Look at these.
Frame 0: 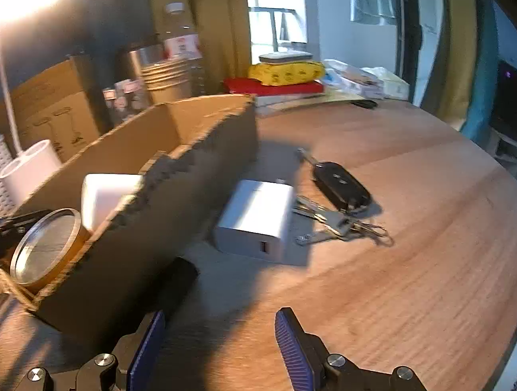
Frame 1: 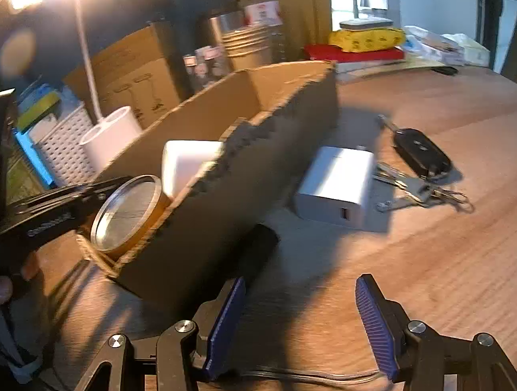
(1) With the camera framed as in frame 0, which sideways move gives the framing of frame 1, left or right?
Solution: Left
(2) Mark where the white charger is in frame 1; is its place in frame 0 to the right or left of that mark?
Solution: Left
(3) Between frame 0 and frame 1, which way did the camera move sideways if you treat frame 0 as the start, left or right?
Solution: Left
